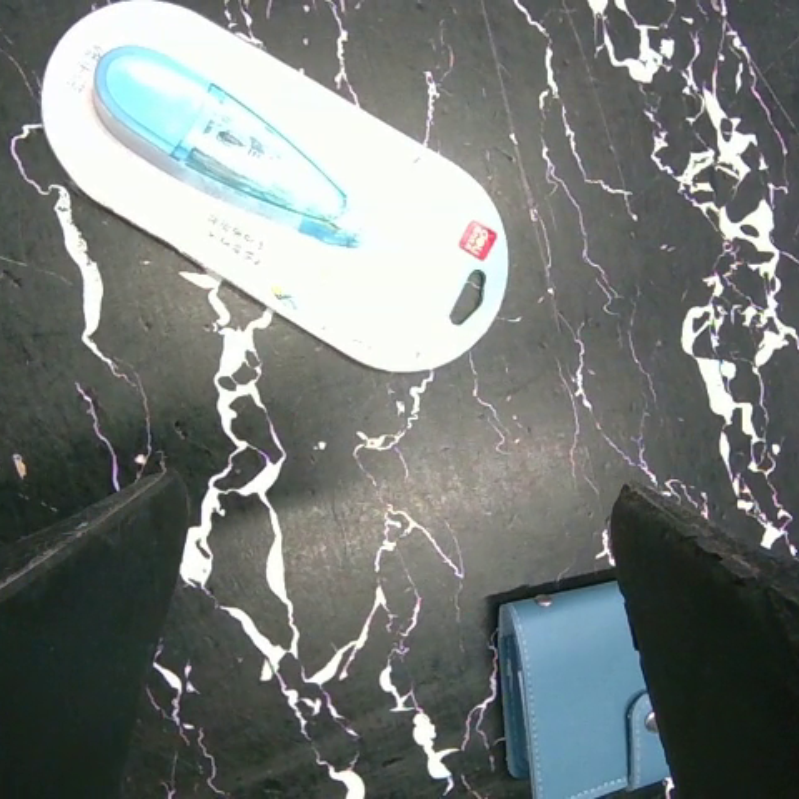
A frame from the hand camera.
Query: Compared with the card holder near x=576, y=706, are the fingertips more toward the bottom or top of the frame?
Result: top
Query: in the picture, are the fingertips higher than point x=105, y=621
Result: yes
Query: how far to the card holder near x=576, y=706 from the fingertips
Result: 16.9 centimetres
